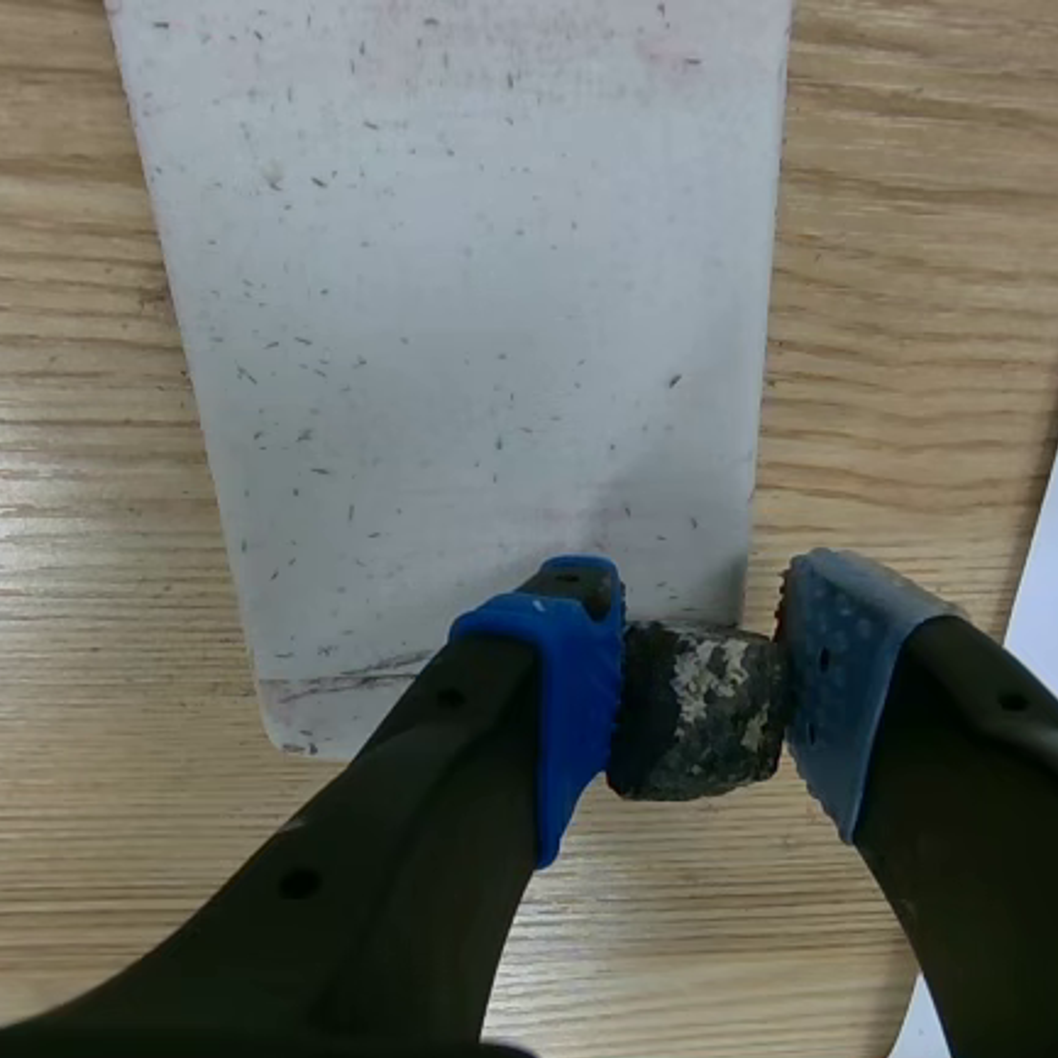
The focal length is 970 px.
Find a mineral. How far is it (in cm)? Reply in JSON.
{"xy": [690, 709], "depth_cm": 12.5}
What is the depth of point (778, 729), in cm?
13.1
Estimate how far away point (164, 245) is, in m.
0.091
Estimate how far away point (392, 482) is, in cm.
10.5
